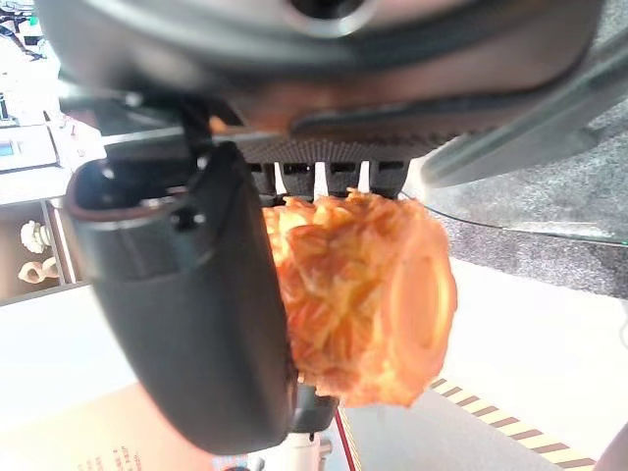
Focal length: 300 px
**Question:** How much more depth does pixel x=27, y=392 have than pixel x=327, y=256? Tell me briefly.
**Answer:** From the camera, pixel x=27, y=392 is more distant than pixel x=327, y=256 by 789 millimetres.

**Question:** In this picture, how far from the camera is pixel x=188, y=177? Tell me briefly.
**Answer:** Pixel x=188, y=177 lies at roughly 55 millimetres from the camera.

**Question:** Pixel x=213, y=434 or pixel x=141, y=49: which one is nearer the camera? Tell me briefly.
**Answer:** Of the two, pixel x=213, y=434 and pixel x=141, y=49, the one nearest the camera is pixel x=141, y=49.

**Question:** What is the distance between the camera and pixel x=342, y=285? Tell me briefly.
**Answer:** The z-distance from the camera to pixel x=342, y=285 is 100 millimetres.

